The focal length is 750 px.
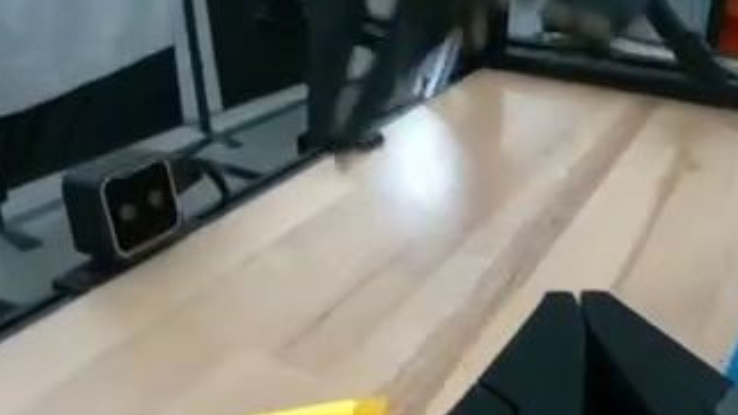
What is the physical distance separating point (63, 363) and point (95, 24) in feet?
6.730

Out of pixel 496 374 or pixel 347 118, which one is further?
pixel 347 118

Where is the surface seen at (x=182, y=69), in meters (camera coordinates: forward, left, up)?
(2.498, 0.581, 0.442)

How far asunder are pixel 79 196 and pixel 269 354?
12.5cm

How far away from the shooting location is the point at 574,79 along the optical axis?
0.663 metres

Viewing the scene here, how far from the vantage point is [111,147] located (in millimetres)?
2363

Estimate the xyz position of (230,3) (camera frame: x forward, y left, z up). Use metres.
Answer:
(2.590, 0.451, 0.688)

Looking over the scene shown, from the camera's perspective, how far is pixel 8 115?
2077mm

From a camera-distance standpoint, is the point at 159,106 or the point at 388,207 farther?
the point at 159,106

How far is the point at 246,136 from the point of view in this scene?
2.640 metres

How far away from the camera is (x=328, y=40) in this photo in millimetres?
260

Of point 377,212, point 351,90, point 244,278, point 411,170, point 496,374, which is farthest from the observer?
point 411,170

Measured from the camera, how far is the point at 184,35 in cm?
246.8

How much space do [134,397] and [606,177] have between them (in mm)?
315

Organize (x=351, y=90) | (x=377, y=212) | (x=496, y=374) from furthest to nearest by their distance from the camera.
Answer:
(x=377, y=212), (x=351, y=90), (x=496, y=374)

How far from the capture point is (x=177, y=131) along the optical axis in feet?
8.410

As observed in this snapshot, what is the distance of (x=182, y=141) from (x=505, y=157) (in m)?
2.183

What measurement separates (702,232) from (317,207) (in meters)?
0.229

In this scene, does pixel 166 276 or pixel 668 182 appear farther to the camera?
pixel 668 182

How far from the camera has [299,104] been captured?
2.900m

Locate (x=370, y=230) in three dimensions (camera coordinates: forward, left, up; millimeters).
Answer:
(427, -3, -13)

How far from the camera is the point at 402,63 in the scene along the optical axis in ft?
0.859

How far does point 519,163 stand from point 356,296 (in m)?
0.189
